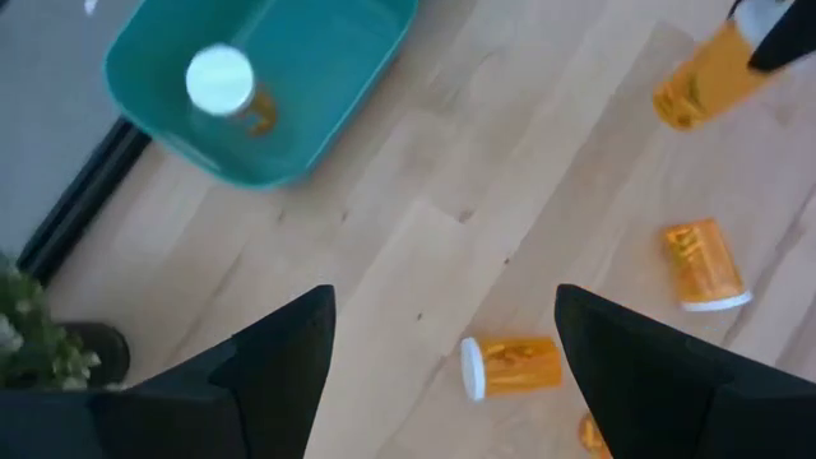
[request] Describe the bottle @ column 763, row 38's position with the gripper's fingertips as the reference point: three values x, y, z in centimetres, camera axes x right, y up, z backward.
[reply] (16.5, 11.6, -9.4)
